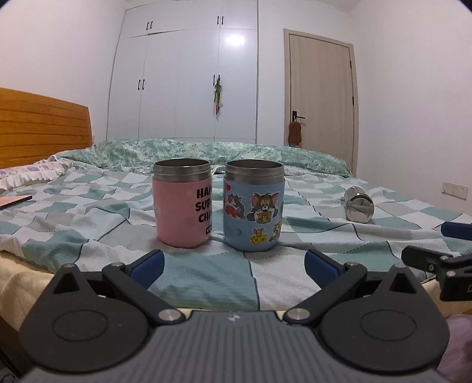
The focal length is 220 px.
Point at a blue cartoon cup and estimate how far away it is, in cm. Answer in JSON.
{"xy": [254, 206], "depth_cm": 26.1}
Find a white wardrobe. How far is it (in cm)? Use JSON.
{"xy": [183, 74], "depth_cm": 209.5}
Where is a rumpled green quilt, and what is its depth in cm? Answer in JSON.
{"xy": [206, 153], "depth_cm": 115.9}
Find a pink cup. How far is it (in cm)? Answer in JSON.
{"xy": [183, 203], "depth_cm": 26.4}
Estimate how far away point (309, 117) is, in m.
2.226
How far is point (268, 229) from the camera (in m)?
0.274
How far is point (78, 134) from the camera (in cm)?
156.3
